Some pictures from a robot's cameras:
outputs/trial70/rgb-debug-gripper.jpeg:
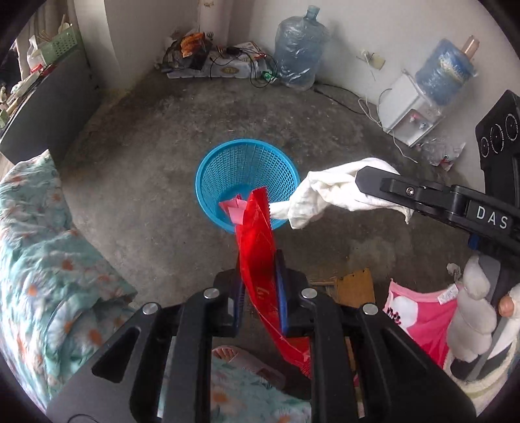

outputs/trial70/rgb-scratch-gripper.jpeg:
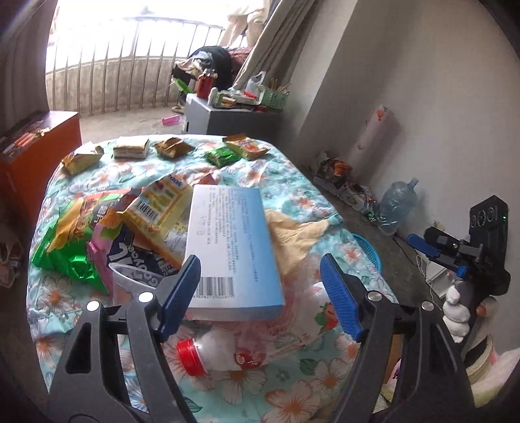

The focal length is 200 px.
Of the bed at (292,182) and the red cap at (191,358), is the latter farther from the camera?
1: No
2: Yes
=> 1
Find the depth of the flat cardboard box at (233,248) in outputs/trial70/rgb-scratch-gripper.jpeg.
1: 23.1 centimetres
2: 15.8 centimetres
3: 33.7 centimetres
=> 2
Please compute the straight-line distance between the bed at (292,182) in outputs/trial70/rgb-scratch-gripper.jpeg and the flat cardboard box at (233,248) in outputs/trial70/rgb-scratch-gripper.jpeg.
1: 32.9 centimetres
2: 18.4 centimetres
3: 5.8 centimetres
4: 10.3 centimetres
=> 1
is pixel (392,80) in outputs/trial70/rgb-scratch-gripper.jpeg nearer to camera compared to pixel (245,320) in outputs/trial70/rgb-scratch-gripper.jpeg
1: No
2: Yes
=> 1
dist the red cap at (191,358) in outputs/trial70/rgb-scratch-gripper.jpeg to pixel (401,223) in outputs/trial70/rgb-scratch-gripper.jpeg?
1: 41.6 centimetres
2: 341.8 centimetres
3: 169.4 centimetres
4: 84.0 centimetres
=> 3
